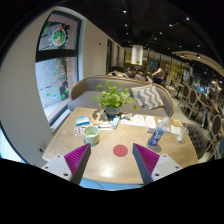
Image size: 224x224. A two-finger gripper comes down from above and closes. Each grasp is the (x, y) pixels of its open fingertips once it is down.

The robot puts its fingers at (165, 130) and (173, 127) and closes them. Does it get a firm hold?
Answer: No

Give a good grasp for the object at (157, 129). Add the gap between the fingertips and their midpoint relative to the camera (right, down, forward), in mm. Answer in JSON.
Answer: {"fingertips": [[159, 118], [170, 125]], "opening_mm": 79, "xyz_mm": [291, 58, 422]}

